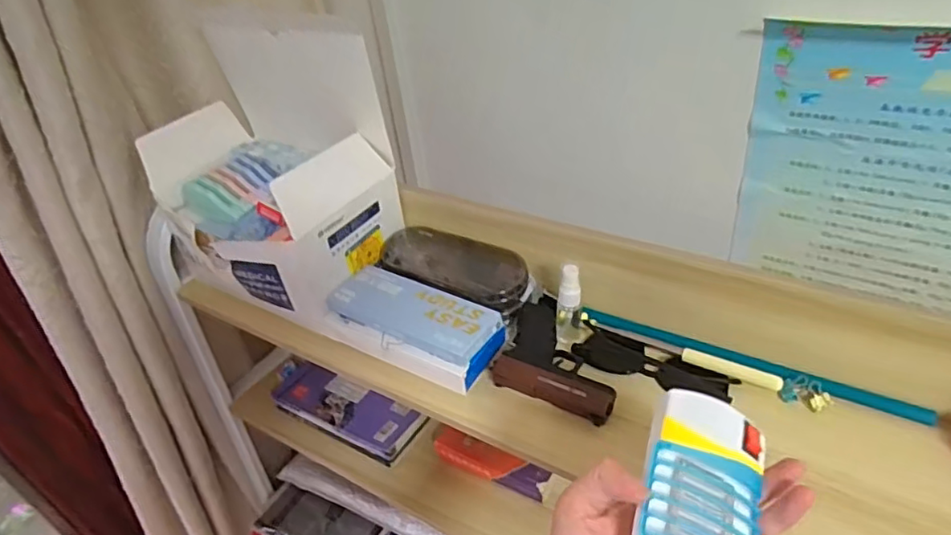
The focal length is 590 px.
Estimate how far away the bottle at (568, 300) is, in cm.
56.0
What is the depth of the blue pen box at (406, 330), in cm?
59.5
